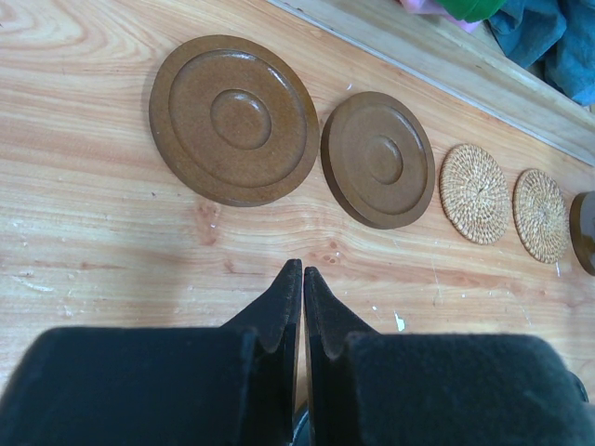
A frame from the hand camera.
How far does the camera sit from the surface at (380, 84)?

Maybe 0.306 metres.

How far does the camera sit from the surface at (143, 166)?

Maybe 0.202 metres.

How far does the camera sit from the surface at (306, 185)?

Maybe 0.255 metres.

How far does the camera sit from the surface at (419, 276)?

Maybe 0.298 metres.

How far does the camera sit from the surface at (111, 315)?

Maybe 0.185 metres.

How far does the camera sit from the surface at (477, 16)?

Maybe 0.224 metres.

